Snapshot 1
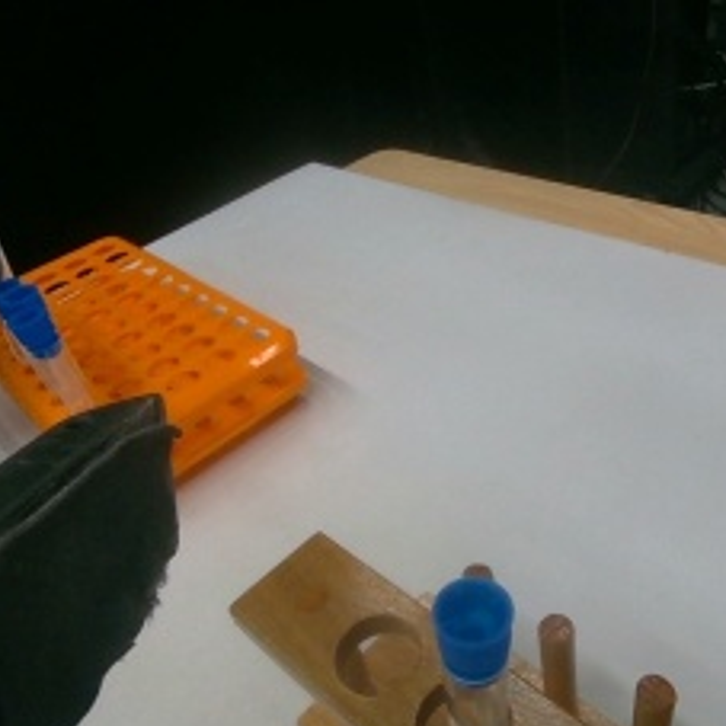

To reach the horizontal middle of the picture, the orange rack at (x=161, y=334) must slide right.
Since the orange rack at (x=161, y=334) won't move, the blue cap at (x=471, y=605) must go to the left in the image to meet it.
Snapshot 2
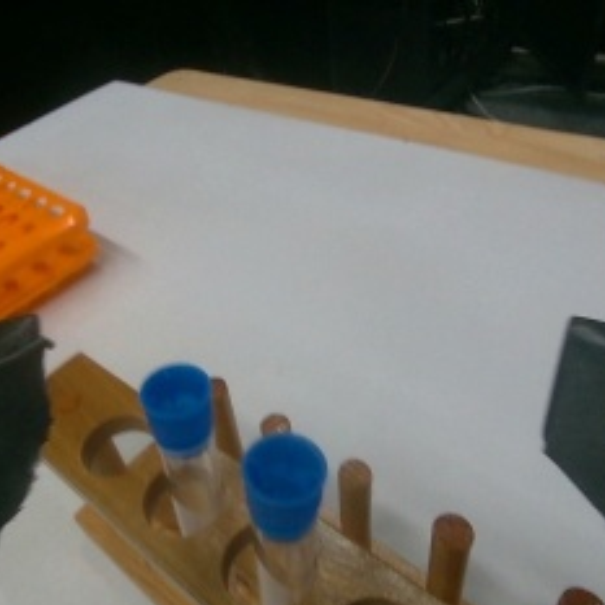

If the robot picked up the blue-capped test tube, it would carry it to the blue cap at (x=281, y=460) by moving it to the right in the frame.
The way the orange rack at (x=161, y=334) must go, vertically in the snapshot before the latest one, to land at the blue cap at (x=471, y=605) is down.
